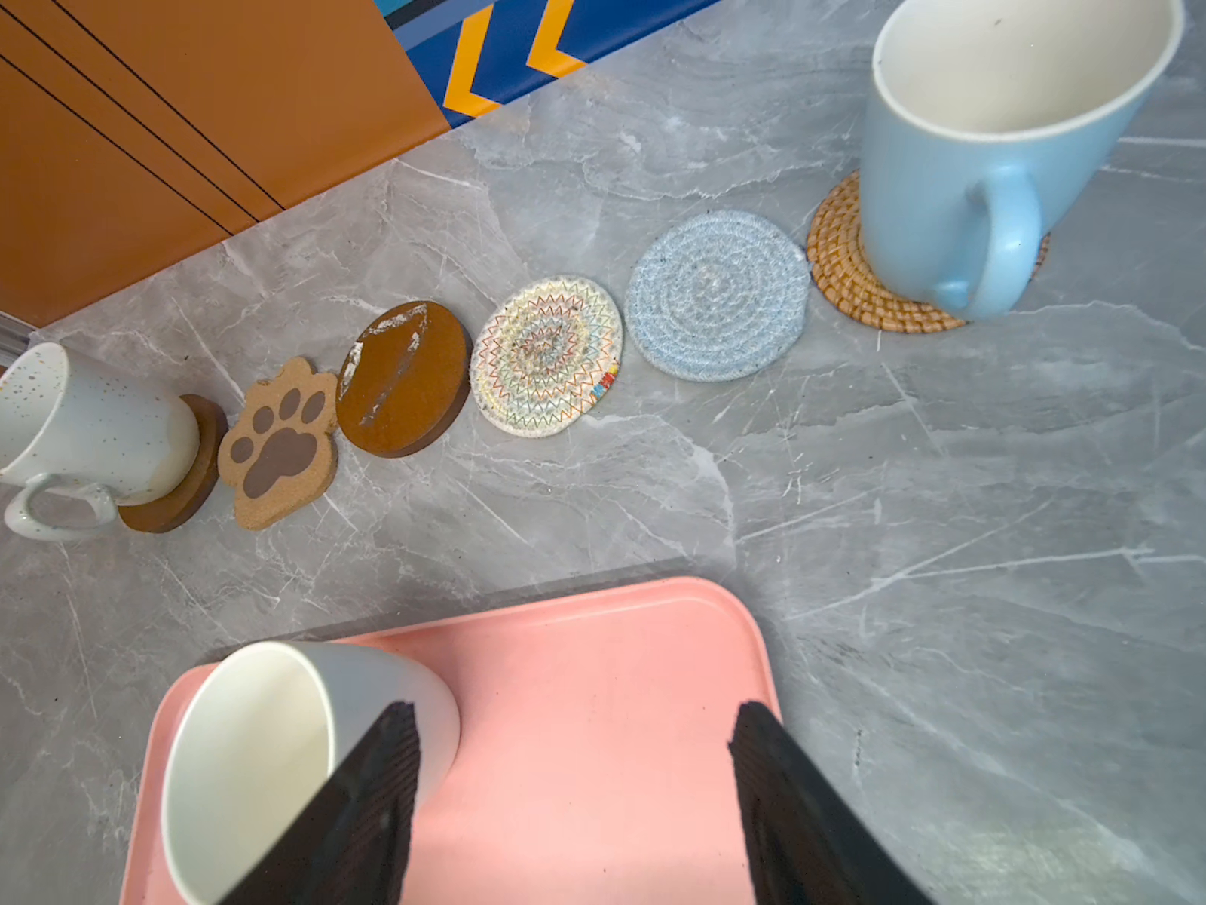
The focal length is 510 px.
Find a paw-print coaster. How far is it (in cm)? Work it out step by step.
Pixel: (276, 454)
Edges: (277, 520), (278, 374)
Apparent span = √((278 - 277)² + (520 - 374)²) = 146 px
True span ≈ 11.4 cm
Depth = focal length · true span / apparent span = 510 · 11.4 / 146 = 39.8 cm
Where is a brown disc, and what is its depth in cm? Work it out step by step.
Pixel: (406, 366)
Edges: (401, 455), (406, 302)
Apparent span = √((406 - 401)² + (455 - 302)²) = 153 px
True span ≈ 11.1 cm
Depth = focal length · true span / apparent span = 510 · 11.1 / 153 = 37.0 cm
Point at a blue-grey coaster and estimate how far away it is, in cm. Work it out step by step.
Pixel: (723, 274)
Edges: (630, 283), (805, 309)
Apparent span = √((805 - 630)² + (309 - 283)²) = 177 px
True span ≈ 10.3 cm
Depth = focal length · true span / apparent span = 510 · 10.3 / 177 = 29.7 cm
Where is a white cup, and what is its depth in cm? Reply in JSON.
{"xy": [84, 431], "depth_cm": 32.9}
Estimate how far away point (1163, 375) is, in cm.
21.5
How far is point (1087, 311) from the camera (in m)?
0.233
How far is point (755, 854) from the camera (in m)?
0.084
